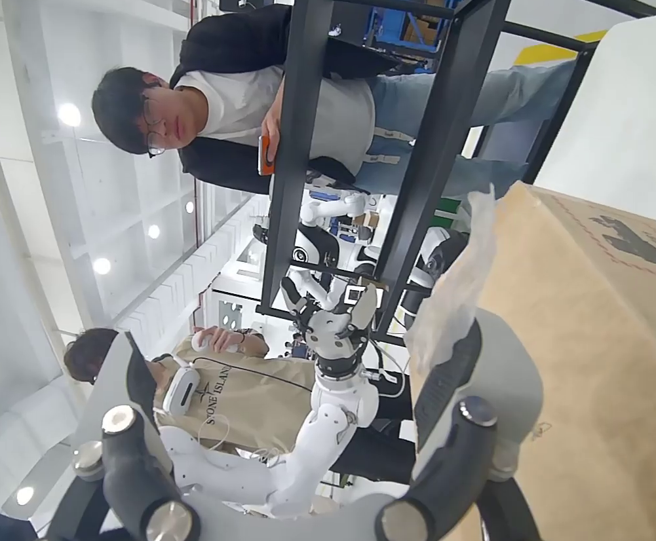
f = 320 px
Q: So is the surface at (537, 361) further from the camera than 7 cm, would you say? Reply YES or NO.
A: YES
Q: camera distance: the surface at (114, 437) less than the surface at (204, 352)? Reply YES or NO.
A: YES
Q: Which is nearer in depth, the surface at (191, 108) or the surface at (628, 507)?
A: The surface at (628, 507)
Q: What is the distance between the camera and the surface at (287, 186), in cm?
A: 77.0 cm
